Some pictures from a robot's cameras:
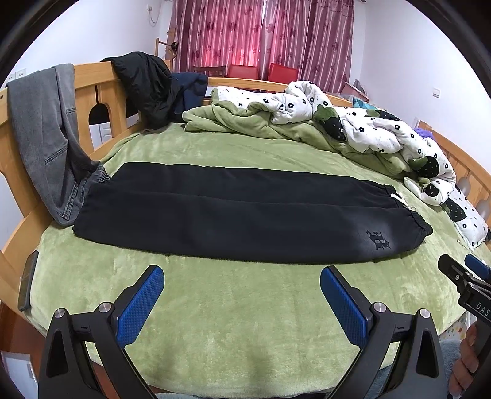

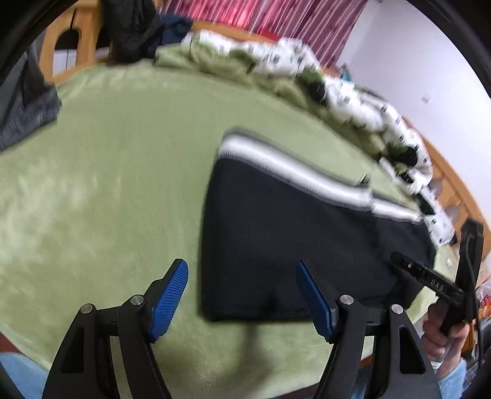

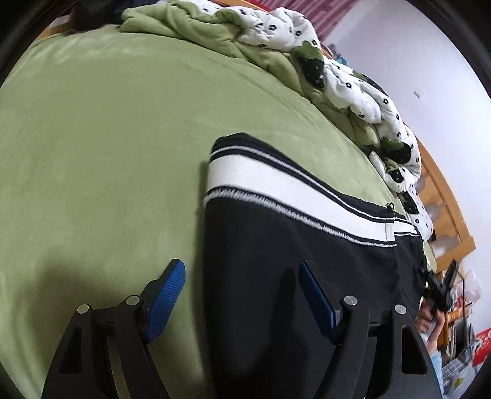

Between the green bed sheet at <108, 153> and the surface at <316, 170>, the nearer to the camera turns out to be the green bed sheet at <108, 153>.
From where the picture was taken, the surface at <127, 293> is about 3.1 in away.
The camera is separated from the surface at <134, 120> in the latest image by 5.5 in.
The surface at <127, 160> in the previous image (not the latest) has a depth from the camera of 7.8 in.
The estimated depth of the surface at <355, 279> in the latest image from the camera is 6.7 in.
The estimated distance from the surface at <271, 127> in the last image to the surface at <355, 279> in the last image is 9.5 in.
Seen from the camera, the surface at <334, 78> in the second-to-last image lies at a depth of 28.6 in.
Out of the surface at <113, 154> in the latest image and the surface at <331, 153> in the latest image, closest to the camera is the surface at <113, 154> in the latest image.
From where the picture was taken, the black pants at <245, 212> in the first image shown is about 14.2 in away.
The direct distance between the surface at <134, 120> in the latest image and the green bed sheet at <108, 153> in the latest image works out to 2.0 in.
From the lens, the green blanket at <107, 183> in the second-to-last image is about 6.6 in away.
